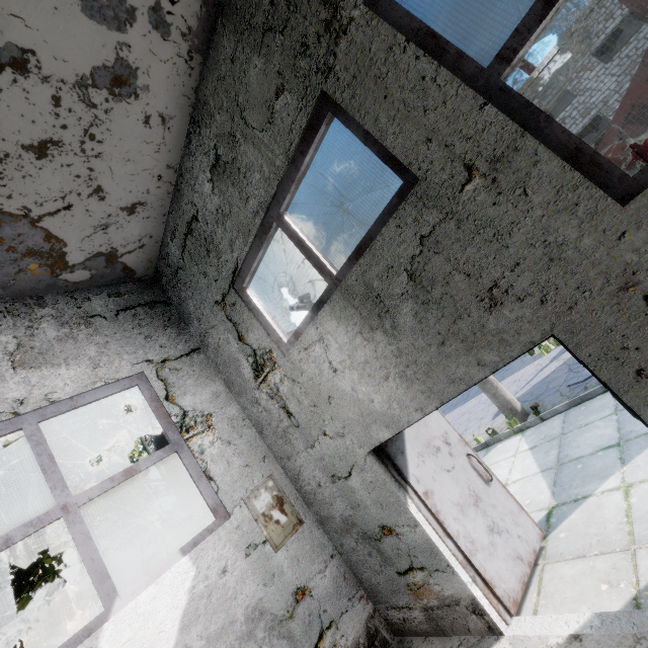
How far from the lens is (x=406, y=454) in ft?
13.2

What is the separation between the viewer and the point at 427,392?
315cm

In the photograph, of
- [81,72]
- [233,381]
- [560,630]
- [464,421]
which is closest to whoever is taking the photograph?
[560,630]

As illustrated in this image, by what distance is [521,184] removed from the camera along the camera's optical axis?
2.27 meters

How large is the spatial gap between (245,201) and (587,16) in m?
25.6

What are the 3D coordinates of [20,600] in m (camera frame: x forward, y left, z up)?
(5.88, 5.51, -5.03)

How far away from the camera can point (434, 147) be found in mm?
2555

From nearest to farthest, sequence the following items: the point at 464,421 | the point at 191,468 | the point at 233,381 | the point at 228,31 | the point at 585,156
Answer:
the point at 585,156
the point at 228,31
the point at 191,468
the point at 233,381
the point at 464,421

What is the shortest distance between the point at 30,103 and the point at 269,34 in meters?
2.46

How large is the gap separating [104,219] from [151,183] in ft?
2.74

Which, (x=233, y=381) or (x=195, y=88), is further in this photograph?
(x=233, y=381)

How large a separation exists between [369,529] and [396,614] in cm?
125

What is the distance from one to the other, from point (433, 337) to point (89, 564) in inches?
169

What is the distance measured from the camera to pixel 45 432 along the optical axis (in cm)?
759

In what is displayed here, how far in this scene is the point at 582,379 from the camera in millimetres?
7426

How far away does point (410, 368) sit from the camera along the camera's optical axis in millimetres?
3201

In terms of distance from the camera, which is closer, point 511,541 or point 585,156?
point 585,156

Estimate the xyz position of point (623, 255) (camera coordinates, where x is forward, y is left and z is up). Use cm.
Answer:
(204, -189, 43)

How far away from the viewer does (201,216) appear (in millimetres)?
4695

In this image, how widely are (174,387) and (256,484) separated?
6.38 feet

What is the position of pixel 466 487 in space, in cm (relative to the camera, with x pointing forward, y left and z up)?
(409, -179, -206)

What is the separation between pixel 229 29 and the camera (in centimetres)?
352

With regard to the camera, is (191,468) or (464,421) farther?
(464,421)
